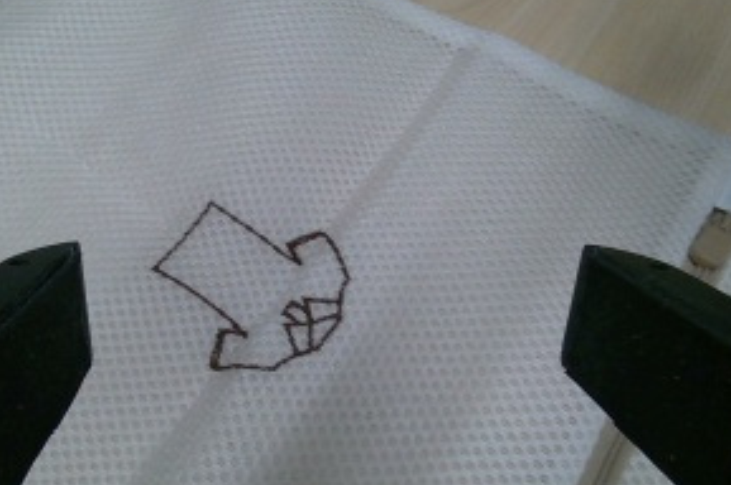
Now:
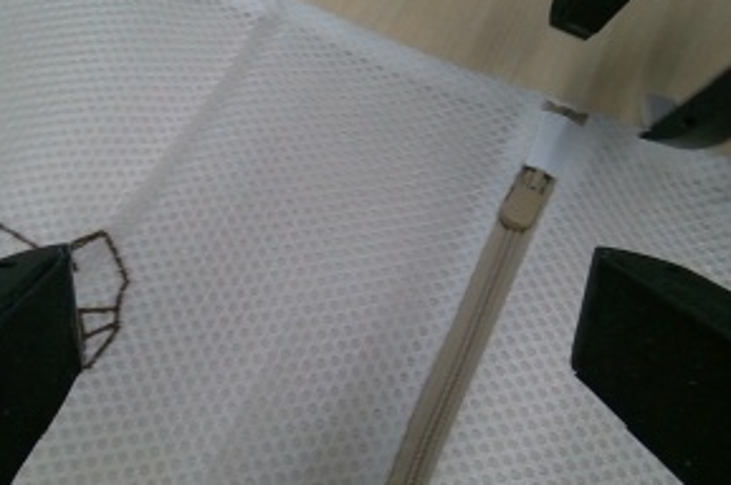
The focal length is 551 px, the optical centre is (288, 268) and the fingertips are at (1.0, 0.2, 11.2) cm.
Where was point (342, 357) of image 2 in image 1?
[539, 366]
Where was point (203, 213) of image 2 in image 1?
[412, 224]
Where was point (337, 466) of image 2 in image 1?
[528, 476]
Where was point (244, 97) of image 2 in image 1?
[447, 121]
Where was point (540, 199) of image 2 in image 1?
[730, 241]
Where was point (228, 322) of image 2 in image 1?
[437, 323]
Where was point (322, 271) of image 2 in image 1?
[521, 287]
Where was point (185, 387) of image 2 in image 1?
[401, 376]
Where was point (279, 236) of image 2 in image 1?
[480, 251]
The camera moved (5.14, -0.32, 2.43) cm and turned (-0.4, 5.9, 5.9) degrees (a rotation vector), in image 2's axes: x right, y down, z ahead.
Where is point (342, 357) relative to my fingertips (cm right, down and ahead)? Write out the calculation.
In image 1: (539, 366)
Lens distortion: small
Corrected for the turn = (539, 366) rotated by (0.4, -5.9, -5.9) degrees = (481, 336)
Shift in x = 481 − 342 = 139 px
Pixels from centre = 481 − 288 = 193 px
Depth = (focal length × move right − pixels from centre × move ahead) / shift = (551 × 5.14 − 193 × 2.43) / 139 = (2832.14 − 468.99) / 139 = 2363.15 / 139 = 17.0 cm
Right of the camera = (x − centre x) × depth / focal length = (342 − 288) × 17.0 / 551 = 1.7 cm
Down from the camera = (y − centre y) × depth / focal length = (357 − 268) × 17.0 / 551 = 2.7 cm
Offset = (right, down, depth) − fingertips = (1.7, 2.7, 17.0) − (1.0, 0.2, 11.2) = (0.7, 2.5, 5.8) cm
Would the fingertips close on that exact spot? no
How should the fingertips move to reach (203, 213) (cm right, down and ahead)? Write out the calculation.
In image 1: (412, 224)
Lens distortion: small
Corrected for the turn = (412, 224) rotated by (0.4, -5.9, -5.9) degrees = (348, 211)
Shift in x = 348 − 203 = 145 px
Pixels from centre = 348 − 288 = 60 px
Depth = (focal length × move right − pixels from centre × move ahead) / shift = (551 × 5.14 − 60 × 2.43) / 145 = (2832.14 − 145.8) / 145 = 2686.34 / 145 = 18.5 cm
Right of the camera = (x − centre x) × depth / focal length = (203 − 288) × 18.5 / 551 = -2.9 cm
Down from the camera = (y − centre y) × depth / focal length = (213 − 268) × 18.5 / 551 = -1.8 cm
Offset = (right, down, depth) − fingertips = (-2.9, -1.8, 18.5) − (1.0, 0.2, 11.2) = (-3.9, -2.0, 7.3) cm
Would the fingertips close on that exact spot? no
